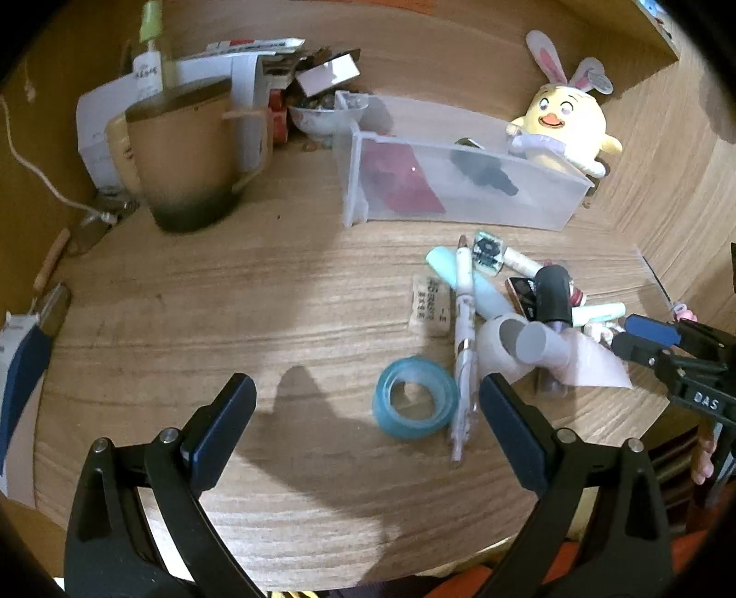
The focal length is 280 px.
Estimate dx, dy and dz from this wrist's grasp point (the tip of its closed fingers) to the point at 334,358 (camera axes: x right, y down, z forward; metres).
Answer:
(-0.018, -0.002, 0.017)

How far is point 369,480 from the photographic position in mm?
109

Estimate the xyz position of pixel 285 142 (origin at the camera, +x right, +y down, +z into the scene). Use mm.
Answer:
(-101, -189, 300)

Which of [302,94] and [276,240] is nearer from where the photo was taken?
[276,240]

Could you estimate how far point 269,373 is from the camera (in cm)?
13.7

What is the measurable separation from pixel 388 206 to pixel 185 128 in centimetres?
16.4

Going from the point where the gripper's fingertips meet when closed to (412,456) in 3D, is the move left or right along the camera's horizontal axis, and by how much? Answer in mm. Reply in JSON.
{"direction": "right", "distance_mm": 22}

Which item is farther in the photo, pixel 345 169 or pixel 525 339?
pixel 345 169

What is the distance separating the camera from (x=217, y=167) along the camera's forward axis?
17.4 centimetres

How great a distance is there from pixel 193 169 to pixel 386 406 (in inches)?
7.78

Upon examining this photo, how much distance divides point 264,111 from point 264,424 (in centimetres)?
19.7

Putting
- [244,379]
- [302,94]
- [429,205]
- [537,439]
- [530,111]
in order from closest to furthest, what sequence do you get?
[537,439] → [244,379] → [429,205] → [302,94] → [530,111]

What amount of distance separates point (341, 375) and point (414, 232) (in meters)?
0.134

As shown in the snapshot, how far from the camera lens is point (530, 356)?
11.6 centimetres

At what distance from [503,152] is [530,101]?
19.3cm

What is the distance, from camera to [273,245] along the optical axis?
19.8 cm

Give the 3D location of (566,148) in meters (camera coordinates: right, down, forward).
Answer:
(0.286, -0.213, 0.291)

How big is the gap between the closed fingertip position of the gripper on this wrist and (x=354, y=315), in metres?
0.044

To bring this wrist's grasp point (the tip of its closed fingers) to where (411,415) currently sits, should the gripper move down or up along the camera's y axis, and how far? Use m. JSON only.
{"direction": "down", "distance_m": 0.024}

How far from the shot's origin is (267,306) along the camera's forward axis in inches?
6.44

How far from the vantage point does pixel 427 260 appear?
196 mm

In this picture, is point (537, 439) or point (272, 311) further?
point (272, 311)

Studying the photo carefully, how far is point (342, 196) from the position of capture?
0.811 feet

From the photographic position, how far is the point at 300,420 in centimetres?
12.4

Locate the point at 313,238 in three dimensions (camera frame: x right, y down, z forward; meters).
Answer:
(-0.041, -0.043, 0.206)

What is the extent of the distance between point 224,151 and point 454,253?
0.617ft

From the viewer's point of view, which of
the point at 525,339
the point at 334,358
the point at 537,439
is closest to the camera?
the point at 537,439
